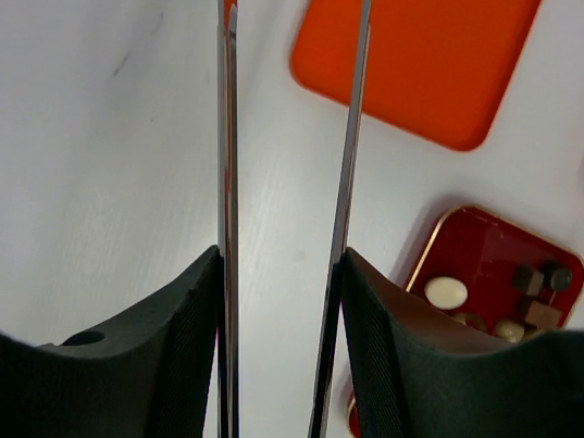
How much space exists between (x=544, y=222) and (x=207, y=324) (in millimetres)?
391

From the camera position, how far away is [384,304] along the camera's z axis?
0.10 meters

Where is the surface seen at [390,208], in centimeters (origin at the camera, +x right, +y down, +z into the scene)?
(8.7, -1.0, 37.5)

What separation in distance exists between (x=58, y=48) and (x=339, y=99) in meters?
0.22

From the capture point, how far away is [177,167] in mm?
339

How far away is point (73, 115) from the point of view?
0.32 m

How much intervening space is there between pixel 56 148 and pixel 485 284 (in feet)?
1.27

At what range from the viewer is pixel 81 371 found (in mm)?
46

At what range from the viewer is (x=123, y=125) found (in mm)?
327

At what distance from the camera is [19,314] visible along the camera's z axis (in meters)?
0.34

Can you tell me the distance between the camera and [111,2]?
31.0 cm

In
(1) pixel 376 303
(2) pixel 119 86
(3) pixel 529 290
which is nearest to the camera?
(1) pixel 376 303

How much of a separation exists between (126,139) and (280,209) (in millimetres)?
133

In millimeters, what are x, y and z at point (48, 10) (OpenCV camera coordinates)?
(-178, -153, 304)

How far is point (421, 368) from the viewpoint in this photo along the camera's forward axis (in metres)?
0.06

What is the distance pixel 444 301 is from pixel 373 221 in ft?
0.31

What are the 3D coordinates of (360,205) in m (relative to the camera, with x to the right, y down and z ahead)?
(0.059, -0.011, 0.370)

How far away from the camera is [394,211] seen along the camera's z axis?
0.38m

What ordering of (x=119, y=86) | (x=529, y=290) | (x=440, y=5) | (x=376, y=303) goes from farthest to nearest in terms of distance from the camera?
(x=529, y=290)
(x=440, y=5)
(x=119, y=86)
(x=376, y=303)

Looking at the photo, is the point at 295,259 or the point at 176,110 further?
the point at 295,259

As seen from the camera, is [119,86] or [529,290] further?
[529,290]

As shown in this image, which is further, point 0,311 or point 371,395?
point 0,311

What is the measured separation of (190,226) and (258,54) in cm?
14.8
